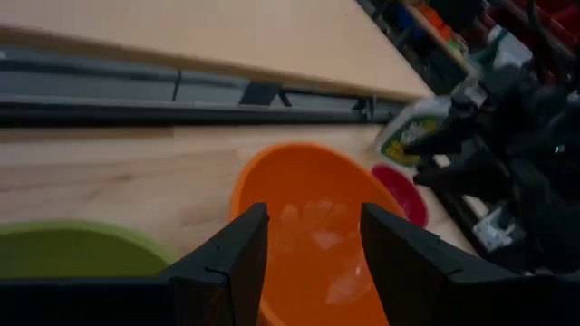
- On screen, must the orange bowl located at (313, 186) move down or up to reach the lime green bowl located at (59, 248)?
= down
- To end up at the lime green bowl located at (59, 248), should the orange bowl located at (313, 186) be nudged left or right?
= left
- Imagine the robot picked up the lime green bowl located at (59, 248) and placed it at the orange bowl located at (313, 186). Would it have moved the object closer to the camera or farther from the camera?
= farther
